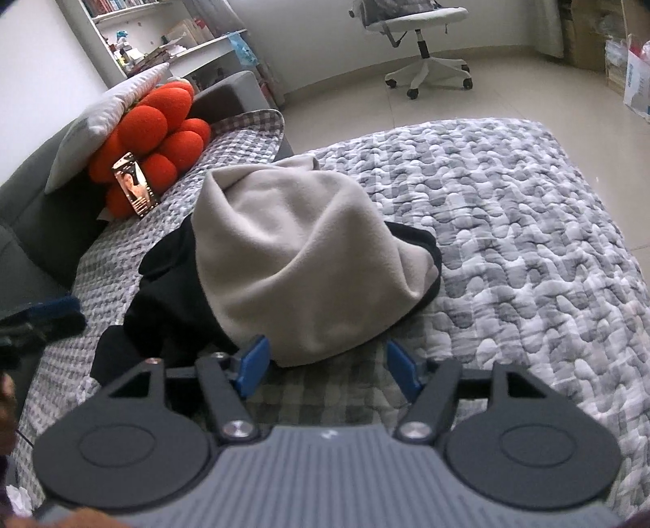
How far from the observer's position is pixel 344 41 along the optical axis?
173.0cm

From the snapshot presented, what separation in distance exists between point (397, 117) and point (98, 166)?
1288 mm

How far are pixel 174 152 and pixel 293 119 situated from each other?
1364mm

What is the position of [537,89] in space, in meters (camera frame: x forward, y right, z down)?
(1.110, 1.137, -0.971)

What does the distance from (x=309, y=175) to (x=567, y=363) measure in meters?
0.213

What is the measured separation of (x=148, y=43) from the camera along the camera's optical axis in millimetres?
1298

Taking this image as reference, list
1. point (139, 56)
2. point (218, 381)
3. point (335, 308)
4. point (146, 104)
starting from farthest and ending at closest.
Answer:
point (139, 56) > point (146, 104) > point (335, 308) > point (218, 381)

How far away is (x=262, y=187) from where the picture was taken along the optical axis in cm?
20.1

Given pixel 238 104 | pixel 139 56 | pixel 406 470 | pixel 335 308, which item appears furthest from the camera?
pixel 139 56

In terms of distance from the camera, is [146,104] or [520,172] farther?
[146,104]

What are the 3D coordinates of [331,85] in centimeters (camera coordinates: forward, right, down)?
(200.1, 3.3, -139.9)

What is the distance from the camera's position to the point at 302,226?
0.618 feet

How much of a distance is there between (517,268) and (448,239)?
6.3 cm

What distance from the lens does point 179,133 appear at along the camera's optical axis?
665 millimetres

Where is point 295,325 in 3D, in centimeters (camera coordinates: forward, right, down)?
(17.8, -1.9, 3.3)

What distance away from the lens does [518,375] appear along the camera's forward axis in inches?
2.87

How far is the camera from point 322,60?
186.5 cm

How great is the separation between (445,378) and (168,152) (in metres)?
0.778

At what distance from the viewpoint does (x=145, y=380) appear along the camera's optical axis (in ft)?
0.250

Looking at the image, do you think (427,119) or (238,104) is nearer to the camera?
(238,104)

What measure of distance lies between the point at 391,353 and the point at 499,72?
203.8cm

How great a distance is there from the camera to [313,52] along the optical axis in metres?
1.813
